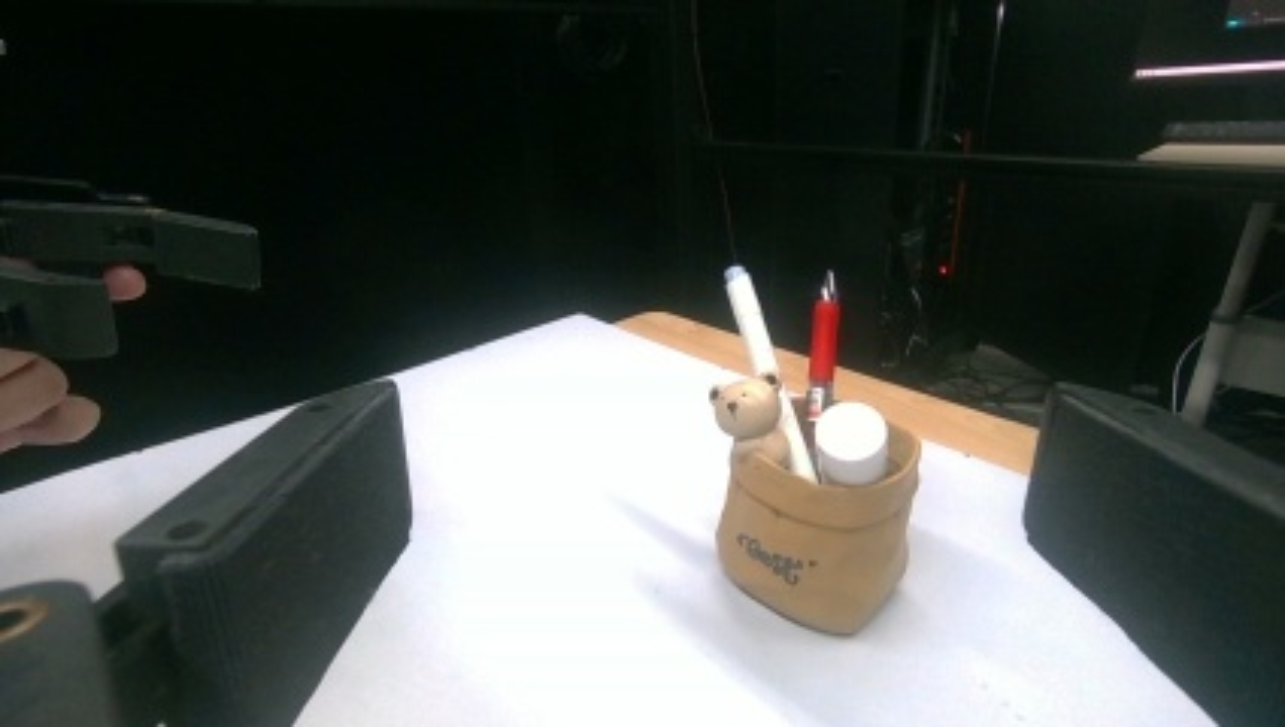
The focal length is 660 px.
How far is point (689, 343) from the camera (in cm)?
63.9
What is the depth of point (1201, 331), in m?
1.501
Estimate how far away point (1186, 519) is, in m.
0.062
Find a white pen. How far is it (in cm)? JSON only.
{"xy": [753, 352], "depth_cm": 30.5}
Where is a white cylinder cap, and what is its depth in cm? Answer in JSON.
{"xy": [853, 437], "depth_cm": 23.7}
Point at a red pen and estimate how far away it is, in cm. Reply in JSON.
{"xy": [822, 349], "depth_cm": 30.4}
